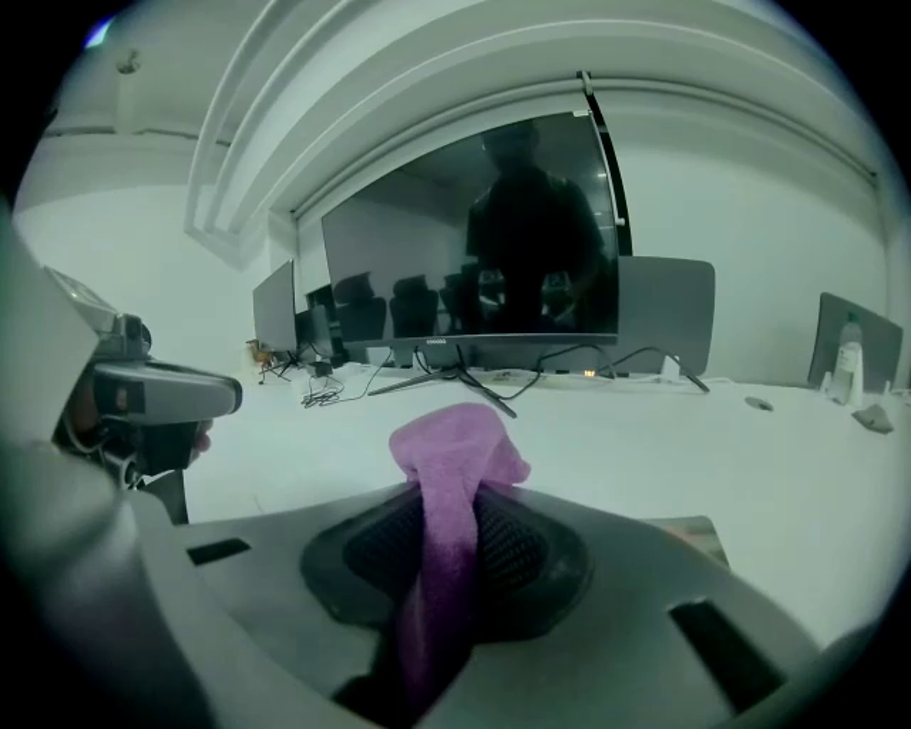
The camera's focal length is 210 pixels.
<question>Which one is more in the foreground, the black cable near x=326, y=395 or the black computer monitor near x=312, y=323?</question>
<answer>It looks like the black cable is nearer.</answer>
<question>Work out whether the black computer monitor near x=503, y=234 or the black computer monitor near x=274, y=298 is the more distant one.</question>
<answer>The black computer monitor near x=274, y=298 is further away.</answer>
